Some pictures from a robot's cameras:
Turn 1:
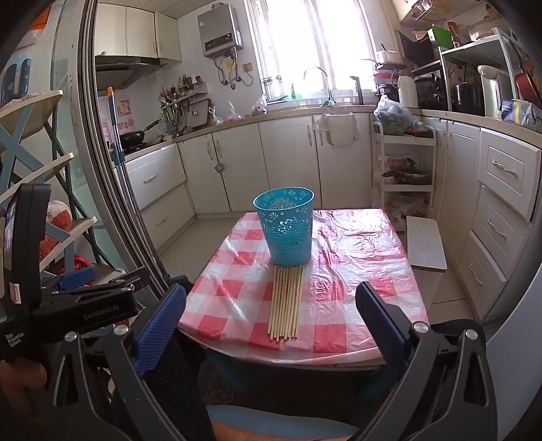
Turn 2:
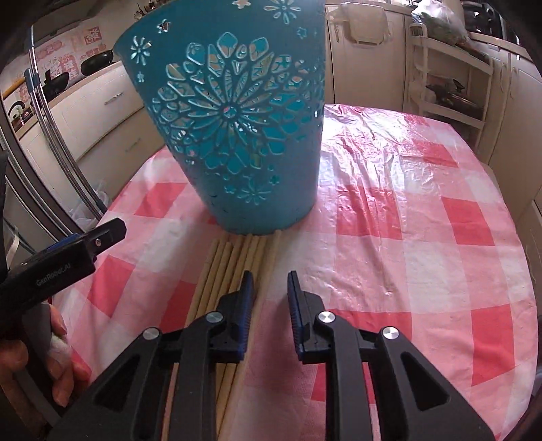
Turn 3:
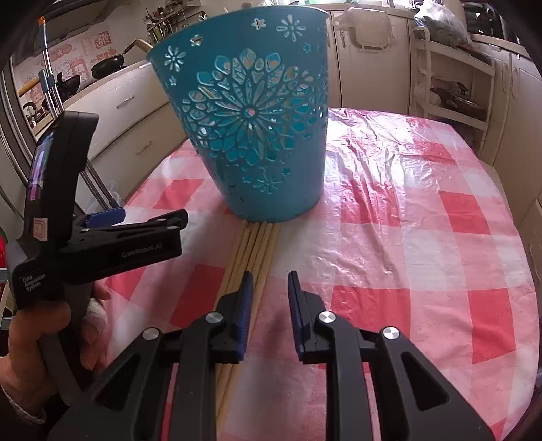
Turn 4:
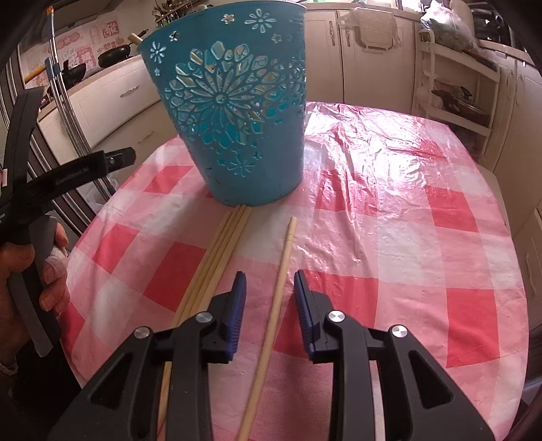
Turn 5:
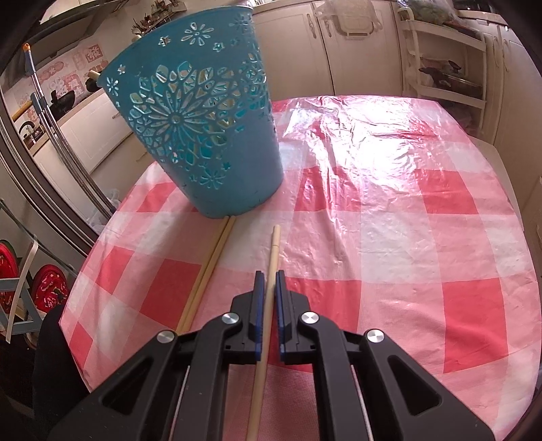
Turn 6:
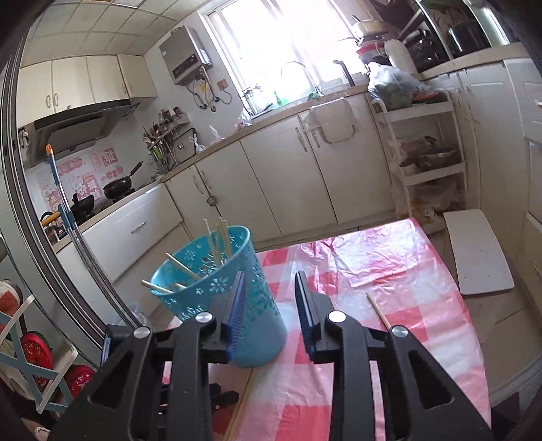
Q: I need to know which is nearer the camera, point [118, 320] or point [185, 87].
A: Point [118, 320]
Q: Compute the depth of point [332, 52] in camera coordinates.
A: 113.7 cm
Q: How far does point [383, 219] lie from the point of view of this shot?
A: 109.5 cm
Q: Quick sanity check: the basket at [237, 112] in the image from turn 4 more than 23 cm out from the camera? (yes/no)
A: No
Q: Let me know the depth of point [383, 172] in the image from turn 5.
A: 16.4 cm
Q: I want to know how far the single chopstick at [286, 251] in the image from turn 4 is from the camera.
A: 14.7 cm
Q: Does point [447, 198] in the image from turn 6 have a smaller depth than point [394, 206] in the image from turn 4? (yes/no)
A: No
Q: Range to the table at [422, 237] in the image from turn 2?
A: 13.1 cm
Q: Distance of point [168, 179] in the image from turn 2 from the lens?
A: 23.9 cm
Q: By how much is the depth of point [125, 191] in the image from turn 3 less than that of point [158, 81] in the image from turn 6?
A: 50.2 cm
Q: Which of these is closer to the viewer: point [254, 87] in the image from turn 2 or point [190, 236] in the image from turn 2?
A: Point [254, 87] in the image from turn 2
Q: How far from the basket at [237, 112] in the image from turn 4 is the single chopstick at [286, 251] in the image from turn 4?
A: 9.9 cm
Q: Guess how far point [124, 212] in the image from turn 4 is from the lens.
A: 21.6 cm
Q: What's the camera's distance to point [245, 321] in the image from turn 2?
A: 8.2 cm
